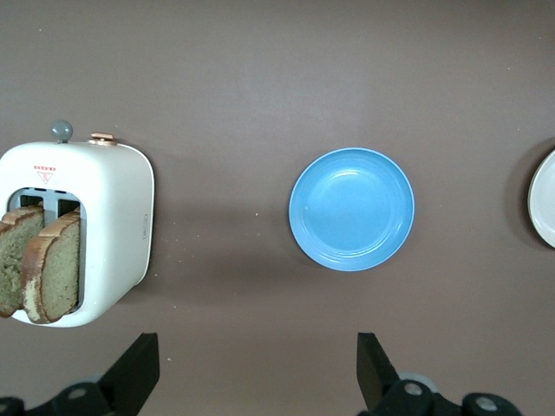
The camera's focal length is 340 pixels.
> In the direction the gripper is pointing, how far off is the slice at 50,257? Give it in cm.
17.1 centimeters
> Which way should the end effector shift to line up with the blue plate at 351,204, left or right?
right
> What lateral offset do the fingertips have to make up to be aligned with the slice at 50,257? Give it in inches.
left by 8.7 inches
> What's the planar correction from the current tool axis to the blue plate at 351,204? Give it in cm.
right by 12.5 centimeters, up by 4.1 centimeters
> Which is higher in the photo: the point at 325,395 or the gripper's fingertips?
the gripper's fingertips
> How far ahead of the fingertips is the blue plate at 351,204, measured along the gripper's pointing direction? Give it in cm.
38.6 centimeters
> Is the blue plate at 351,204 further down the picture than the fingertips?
no
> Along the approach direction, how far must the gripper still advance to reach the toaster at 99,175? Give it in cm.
22.6 centimeters
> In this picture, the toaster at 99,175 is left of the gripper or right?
left
